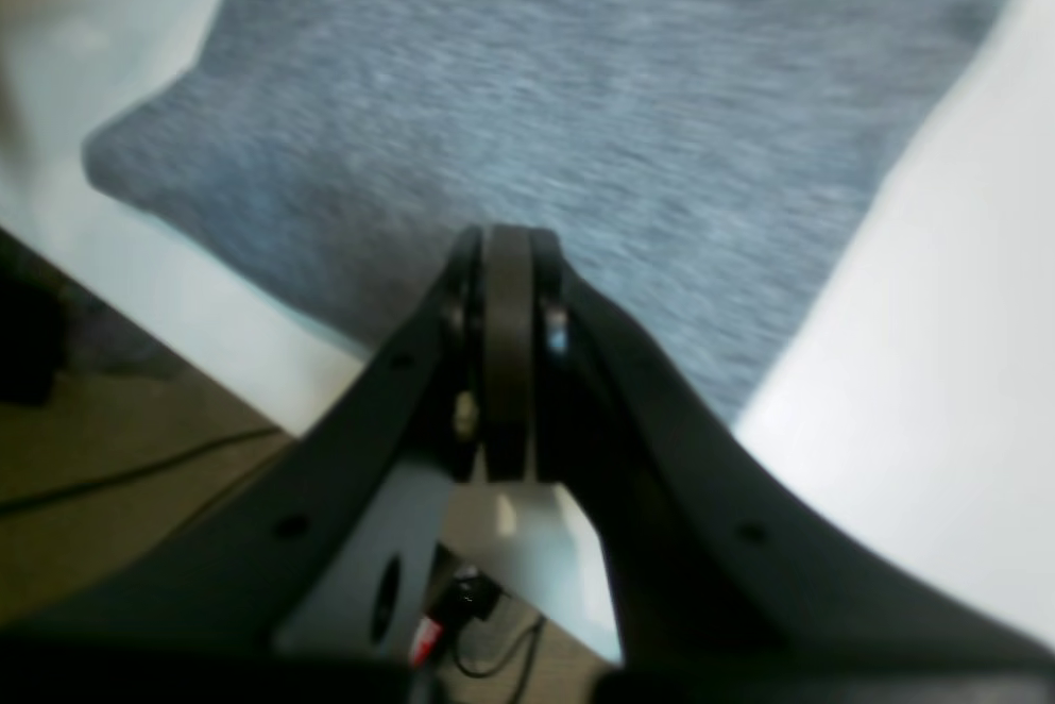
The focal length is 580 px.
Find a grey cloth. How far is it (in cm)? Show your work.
Location: (656, 96)
Endpoints: (91, 178), (881, 178)
Size in pixels = 881 - 91 = 790 px
Actual size ~ 24.3 cm
Depth = focal length * actual size / size in pixels = 580 * 24.3 / 790 = 17.8 cm
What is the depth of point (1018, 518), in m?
0.144
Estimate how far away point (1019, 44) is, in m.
0.145
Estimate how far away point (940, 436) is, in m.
0.148
